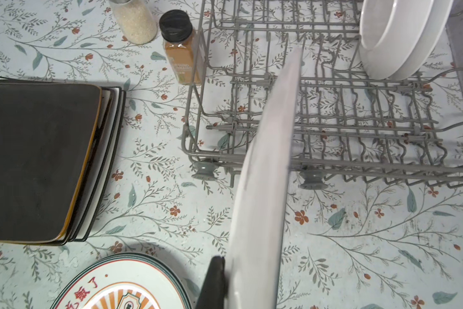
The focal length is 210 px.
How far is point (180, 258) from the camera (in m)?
0.288
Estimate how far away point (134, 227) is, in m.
0.302
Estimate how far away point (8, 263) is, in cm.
29.2
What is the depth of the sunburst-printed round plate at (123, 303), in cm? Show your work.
Actual size ~ 15.7 cm
Opposite edges: (57, 298), (188, 298)
Size in the image = 188 - 57 = 131 px
Depth = focal length * actual size / size in the image = 210 * 15.7 / 131 = 25.2 cm
